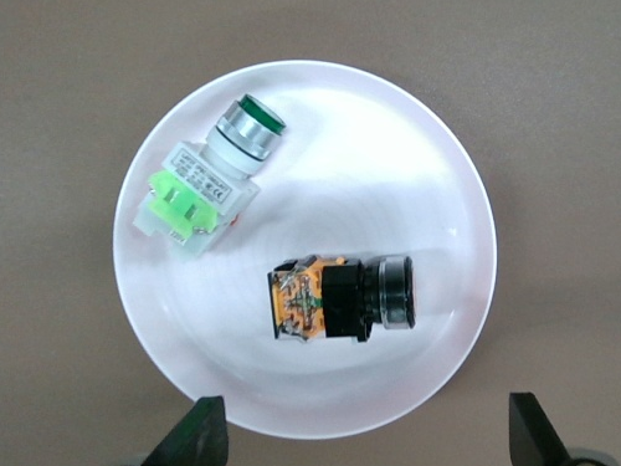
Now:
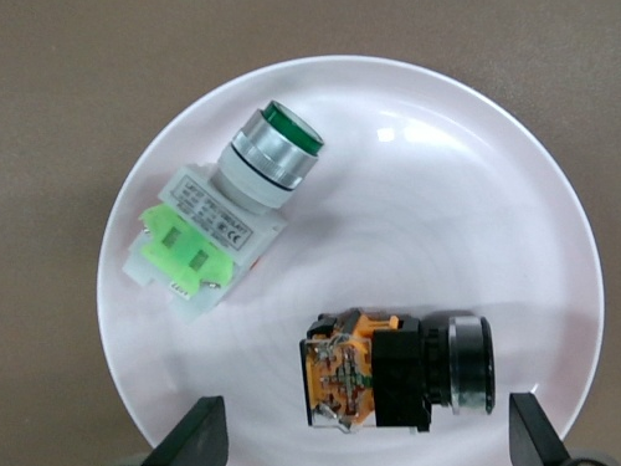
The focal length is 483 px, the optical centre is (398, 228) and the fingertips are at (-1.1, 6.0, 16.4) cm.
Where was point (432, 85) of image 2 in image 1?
[367, 83]
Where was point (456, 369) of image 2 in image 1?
[384, 293]
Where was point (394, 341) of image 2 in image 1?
[339, 272]
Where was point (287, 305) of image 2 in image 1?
[260, 252]
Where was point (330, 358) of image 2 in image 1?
[291, 285]
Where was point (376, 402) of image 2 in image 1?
[326, 318]
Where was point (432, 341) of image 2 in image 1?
[368, 273]
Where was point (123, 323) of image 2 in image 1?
[133, 266]
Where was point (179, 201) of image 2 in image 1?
[177, 168]
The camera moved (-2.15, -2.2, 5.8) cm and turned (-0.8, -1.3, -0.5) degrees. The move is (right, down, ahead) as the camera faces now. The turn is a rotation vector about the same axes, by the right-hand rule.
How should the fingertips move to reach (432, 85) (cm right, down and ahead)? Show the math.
In image 1: (367, 83)
Lens distortion: small
Without the rotation = (367, 83) rotated by (0.8, 1.3, 0.5) degrees = (379, 76)
Disparity in x = 379 − 432 = -53 px
Pixels from centre = 379 − 398 = -19 px
Depth = (focal length × move right − pixels from centre × move ahead) ÷ disparity = (483 × (-2.15) − (-19) × 5.8) ÷ (-53) = (-1038.45 − (-110.2)) ÷ (-53) = -928.25 ÷ (-53) = 17.5 cm
Right of the camera = (x − centre x) × depth ÷ focal length = (432 − 398) × 17.5 ÷ 483 = 1.2 cm
Down from the camera = (y − centre y) × depth ÷ focal length = (85 − 228) × 17.5 ÷ 483 = -5.2 cm
Offset = (right, down, depth) − fingertips = (1.2, -5.2, 17.5) − (-1.1, 6.0, 16.4) = (2.3, -11.2, 1.1) cm
Would the fingertips close on that exact spot? no
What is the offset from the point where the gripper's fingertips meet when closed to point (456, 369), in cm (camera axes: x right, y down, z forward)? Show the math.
In image 1: (384, 293)
Lens distortion: small
Without the rotation = (384, 293) rotated by (0.8, 1.3, 0.5) degrees = (394, 286)
Disparity in y = 286 − 369 = -83 px
Pixels from centre = 286 − 228 = 58 px
Depth = (focal length × move down − pixels from centre × move ahead) ÷ disparity = (483 × (-2.2) − 58 × 5.8) ÷ (-83) = (-1062.6 − 336.4) ÷ (-83) = -1399 ÷ (-83) = 16.9 cm
Right of the camera = (x − centre x) × depth ÷ focal length = (456 − 398) × 16.9 ÷ 483 = 2.0 cm
Down from the camera = (y − centre y) × depth ÷ focal length = (369 − 228) × 16.9 ÷ 483 = 4.9 cm
Offset = (right, down, depth) − fingertips = (2.0, 4.9, 16.9) − (-1.1, 6.0, 16.4) = (3.1, -1.1, 0.5) cm
Would the fingertips close on that exact spot? maybe
